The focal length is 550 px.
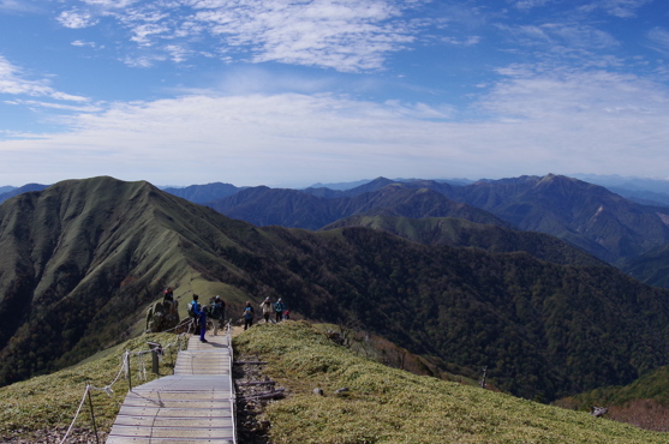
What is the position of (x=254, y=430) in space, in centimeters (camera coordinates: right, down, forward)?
(-228, 557, 1500)

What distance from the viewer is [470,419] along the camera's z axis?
16.8m

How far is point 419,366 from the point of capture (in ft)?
160

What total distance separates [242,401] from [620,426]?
14.3 m

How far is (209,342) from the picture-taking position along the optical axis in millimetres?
25110

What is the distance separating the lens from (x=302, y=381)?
66.9 feet

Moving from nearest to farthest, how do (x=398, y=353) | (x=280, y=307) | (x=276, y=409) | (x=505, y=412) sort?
1. (x=276, y=409)
2. (x=505, y=412)
3. (x=280, y=307)
4. (x=398, y=353)

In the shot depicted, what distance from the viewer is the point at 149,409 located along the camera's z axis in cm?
1372

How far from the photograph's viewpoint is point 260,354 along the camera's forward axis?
23.8 m

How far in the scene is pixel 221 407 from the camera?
14.3 meters

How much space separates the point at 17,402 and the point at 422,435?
1191 cm

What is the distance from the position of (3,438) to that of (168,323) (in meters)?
19.2

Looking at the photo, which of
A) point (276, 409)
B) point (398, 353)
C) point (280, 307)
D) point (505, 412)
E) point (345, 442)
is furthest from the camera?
point (398, 353)

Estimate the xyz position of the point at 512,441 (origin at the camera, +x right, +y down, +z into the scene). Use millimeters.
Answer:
(4294, 5510, 15125)

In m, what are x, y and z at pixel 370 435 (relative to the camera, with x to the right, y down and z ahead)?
(0.73, 5.26, 14.30)

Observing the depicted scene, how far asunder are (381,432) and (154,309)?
23293 mm

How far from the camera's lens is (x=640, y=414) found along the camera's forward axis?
289ft

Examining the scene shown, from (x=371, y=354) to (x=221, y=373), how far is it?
63.7ft

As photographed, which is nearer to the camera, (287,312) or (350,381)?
(350,381)

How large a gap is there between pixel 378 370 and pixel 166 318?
50.3 feet

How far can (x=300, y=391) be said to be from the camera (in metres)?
18.9

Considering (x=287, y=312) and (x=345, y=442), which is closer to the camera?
(x=345, y=442)

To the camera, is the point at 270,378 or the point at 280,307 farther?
the point at 280,307
